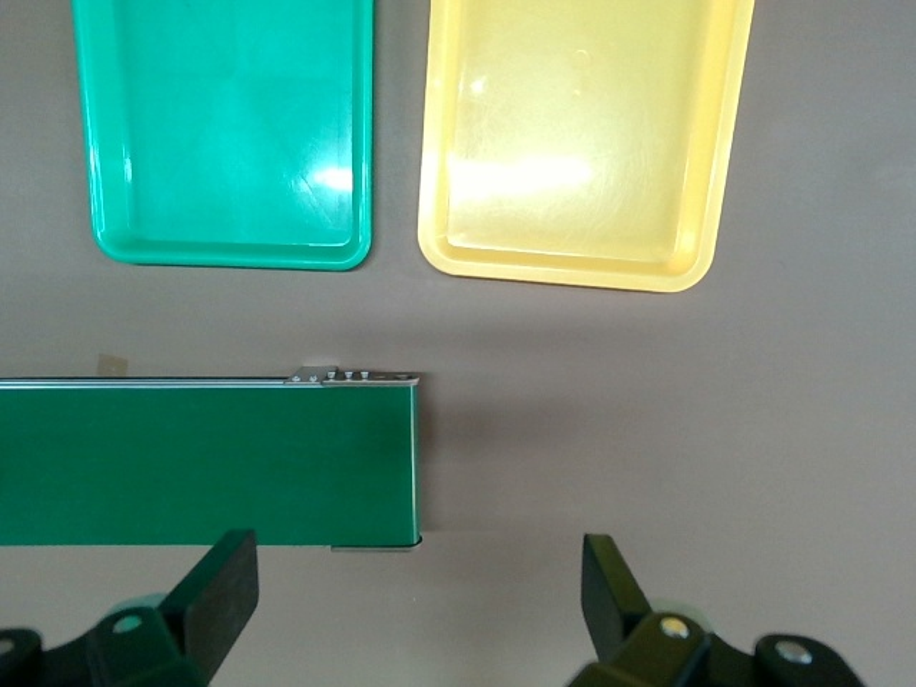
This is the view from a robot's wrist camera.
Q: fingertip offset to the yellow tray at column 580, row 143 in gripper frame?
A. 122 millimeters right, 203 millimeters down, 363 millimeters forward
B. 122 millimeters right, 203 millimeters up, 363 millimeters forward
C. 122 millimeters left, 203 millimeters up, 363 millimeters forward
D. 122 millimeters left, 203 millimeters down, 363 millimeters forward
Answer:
B
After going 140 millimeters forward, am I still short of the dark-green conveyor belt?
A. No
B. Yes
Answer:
B
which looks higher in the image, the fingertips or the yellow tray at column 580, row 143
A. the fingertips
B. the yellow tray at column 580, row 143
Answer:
B
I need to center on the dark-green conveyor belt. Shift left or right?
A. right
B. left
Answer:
B
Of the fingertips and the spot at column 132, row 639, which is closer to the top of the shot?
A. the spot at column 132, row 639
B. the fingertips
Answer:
B
